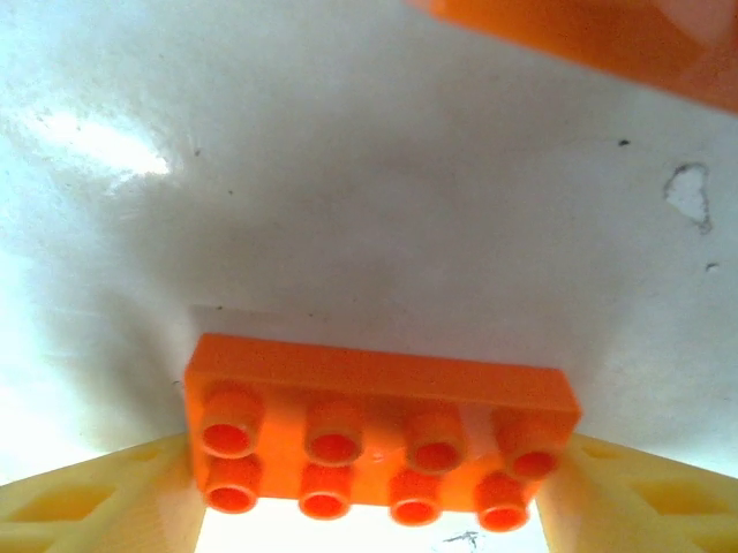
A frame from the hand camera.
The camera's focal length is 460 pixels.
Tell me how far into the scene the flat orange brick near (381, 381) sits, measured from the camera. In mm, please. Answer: 72 mm
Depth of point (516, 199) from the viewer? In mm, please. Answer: 62 mm
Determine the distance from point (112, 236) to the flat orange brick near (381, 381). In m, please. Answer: 0.046 m
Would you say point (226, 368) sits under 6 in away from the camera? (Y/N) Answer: Y
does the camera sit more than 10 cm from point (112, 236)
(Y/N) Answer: N
